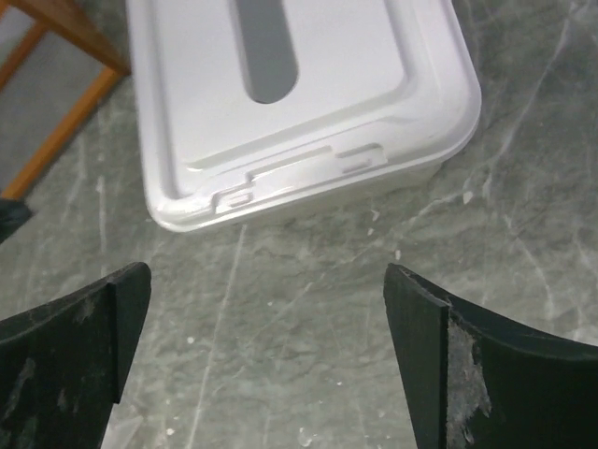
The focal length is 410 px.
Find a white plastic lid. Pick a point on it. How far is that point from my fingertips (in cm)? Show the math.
Where the fingertips would meet: pixel (266, 273), depth ≈ 14.9 cm
White plastic lid: pixel (306, 97), depth ≈ 23.9 cm
Ahead = object depth - fingertip depth = 23.9 - 14.9 = 9.0 cm
Right of the fingertips ≈ 2.0 cm
Down from the fingertips ≈ -9.2 cm
Total distance = √(ahead² + right² + down²) = √(9.0² + 2.0² + (-9.2)²) = 13.0 cm
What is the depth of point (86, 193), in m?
0.510
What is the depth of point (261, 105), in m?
0.249
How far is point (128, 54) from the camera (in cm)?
52.0
